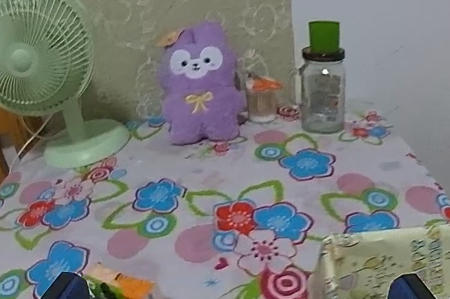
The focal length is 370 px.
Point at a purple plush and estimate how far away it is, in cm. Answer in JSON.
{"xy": [204, 82], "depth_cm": 61.0}
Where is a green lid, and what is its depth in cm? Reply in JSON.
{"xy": [324, 36], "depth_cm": 55.6}
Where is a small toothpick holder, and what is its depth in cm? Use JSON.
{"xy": [261, 99], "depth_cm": 66.4}
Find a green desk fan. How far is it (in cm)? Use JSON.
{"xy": [36, 66], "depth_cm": 47.0}
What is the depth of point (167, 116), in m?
0.633
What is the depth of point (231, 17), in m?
0.666
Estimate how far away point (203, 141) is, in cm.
64.1
